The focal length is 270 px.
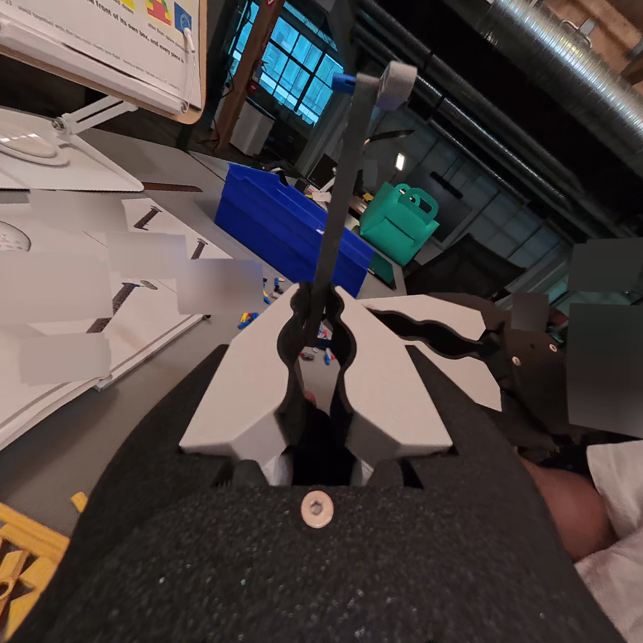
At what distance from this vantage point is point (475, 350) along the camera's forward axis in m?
0.163

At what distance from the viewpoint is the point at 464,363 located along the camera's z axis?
145mm

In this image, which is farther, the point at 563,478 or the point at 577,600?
the point at 563,478

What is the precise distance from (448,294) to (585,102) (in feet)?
13.171

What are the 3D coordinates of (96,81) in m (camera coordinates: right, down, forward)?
(-0.214, -0.229, 0.257)

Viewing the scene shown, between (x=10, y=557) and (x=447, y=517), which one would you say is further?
(x=10, y=557)

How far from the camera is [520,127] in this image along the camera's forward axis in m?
4.274

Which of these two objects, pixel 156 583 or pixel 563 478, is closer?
pixel 156 583

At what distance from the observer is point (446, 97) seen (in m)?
4.945

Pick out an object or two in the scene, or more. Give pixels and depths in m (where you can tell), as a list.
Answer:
- blue bin [285,229]: 0.446 m
- open booklet [104,313]
- grey connector [396,85]: 0.085 m
- green bag [396,222]: 1.285 m
- blue pin [342,82]: 0.092 m
- black beam [339,195]: 0.110 m

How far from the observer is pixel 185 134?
66.3 centimetres

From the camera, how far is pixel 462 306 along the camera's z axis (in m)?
0.169

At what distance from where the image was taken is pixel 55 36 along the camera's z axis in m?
0.225

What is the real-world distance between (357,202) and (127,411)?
326.5 centimetres

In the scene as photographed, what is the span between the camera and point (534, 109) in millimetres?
3916

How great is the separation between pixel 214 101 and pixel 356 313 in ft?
20.821

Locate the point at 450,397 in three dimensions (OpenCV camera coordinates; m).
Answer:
(0.037, 0.022, 0.077)

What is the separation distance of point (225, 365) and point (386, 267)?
1.094m
